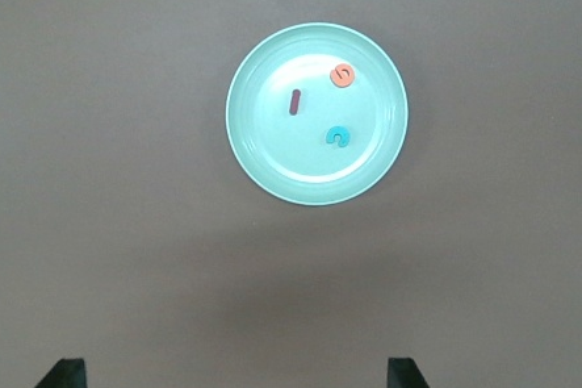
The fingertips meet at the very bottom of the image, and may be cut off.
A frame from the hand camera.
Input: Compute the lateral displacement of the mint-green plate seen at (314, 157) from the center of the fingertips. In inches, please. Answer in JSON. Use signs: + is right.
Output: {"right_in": 2.3}
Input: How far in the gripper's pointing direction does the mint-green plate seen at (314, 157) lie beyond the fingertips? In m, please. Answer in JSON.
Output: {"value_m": 0.418}
